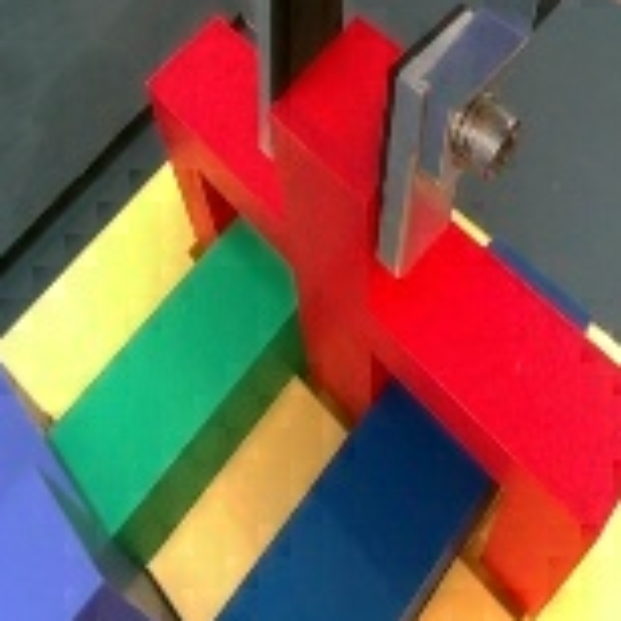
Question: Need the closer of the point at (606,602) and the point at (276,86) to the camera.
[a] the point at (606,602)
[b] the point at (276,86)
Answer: b

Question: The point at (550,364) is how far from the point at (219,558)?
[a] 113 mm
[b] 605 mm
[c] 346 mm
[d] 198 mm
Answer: a

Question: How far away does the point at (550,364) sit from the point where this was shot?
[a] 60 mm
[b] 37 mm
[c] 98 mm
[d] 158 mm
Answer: d

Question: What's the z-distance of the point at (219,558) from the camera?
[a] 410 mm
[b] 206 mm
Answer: b

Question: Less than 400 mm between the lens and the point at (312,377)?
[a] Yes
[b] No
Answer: a

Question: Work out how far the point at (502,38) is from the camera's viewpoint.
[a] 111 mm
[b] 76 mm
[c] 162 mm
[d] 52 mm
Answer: a

